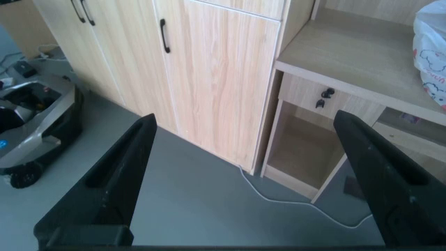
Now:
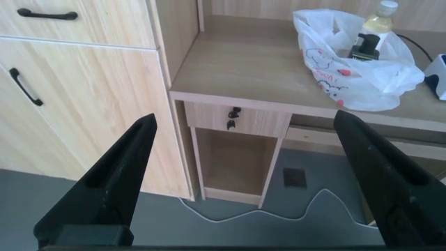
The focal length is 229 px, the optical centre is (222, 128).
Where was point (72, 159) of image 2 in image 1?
[169, 105]
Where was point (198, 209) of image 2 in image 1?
[254, 183]
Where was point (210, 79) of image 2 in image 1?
[314, 59]
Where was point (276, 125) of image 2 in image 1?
[364, 115]
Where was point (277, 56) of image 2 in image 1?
[383, 54]
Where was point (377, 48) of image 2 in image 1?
out of view
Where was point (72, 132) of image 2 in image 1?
[180, 81]
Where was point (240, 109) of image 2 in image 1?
[333, 92]
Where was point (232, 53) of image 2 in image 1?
[338, 43]
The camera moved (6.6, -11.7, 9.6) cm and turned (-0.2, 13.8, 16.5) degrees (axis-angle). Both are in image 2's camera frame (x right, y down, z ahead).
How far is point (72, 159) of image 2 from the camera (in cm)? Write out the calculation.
Same point in image 1: (169, 105)
Lens distortion: small
Corrected for the turn = (169, 105) rotated by (0.2, -13.8, -16.5) degrees = (102, 128)
Parallax in y = 128 − 159 = -31 px
Pixels from centre = 128 − 128 = 0 px
Depth = (focal length × move down − pixels from centre × move ahead) / parallax = (229 × (-11.7) − 0 × 9.6) / (-31) = (-2679.3 − 0) / (-31) = -2679.3 / (-31) = 86.4 cm
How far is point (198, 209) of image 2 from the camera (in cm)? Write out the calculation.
Same point in image 1: (254, 183)
Lens distortion: small
Corrected for the turn = (254, 183) rotated by (0.2, -13.8, -16.5) degrees = (213, 178)
Parallax in y = 178 − 209 = -31 px
Pixels from centre = 178 − 128 = 50 px
Depth = (focal length × move down − pixels from centre × move ahead) / parallax = (229 × (-11.7) − 50 × 9.6) / (-31) = (-2679.3 − 480) / (-31) = -3159.3 / (-31) = 101.9 cm
